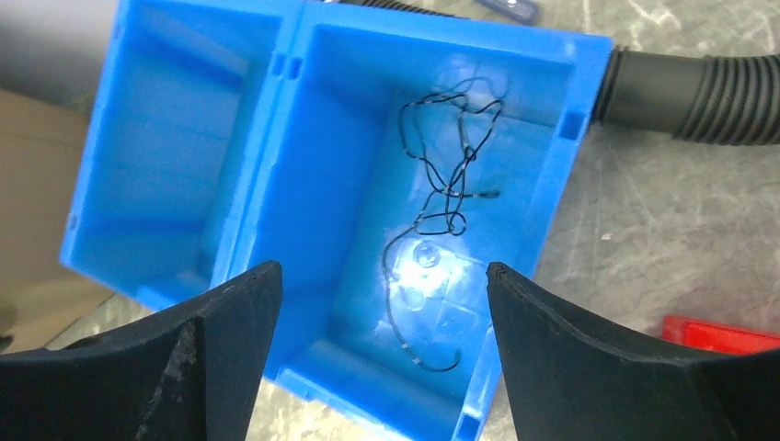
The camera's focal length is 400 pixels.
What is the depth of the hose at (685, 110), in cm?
21.5
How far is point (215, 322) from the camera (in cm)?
9.4
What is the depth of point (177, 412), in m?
0.08
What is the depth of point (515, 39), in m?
0.17
